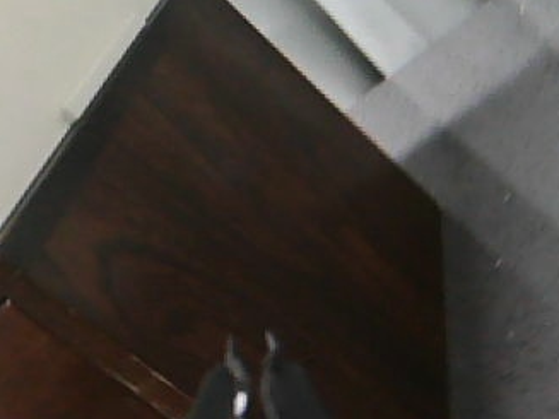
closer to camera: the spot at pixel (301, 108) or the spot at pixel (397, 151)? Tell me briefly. Looks like the spot at pixel (301, 108).
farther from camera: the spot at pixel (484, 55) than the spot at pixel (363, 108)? no
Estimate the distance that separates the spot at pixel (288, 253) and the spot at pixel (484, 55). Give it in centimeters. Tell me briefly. Around 38.1 cm, point to point.
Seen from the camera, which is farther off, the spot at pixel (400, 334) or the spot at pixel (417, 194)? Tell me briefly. The spot at pixel (417, 194).
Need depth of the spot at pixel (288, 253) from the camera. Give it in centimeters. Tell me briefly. Close to 36.9 cm.
